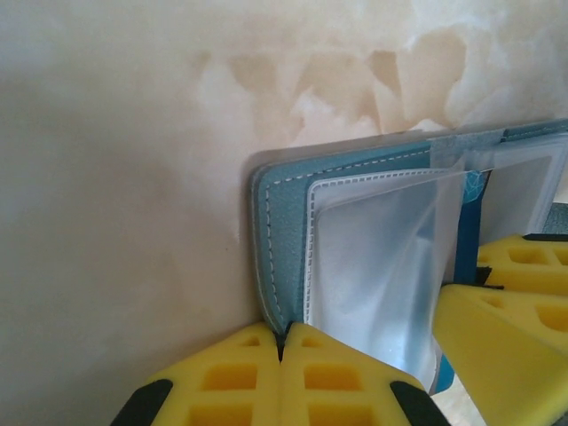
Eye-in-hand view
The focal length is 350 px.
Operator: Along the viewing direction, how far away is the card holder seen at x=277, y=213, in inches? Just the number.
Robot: 3.0
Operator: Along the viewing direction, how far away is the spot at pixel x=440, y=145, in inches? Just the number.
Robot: 4.0
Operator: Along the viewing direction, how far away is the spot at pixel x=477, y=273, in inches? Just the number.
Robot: 4.3
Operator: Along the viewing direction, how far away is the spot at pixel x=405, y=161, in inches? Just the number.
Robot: 3.6
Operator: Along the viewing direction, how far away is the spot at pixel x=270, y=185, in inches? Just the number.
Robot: 2.9
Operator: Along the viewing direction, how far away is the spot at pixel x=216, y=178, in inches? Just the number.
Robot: 2.8
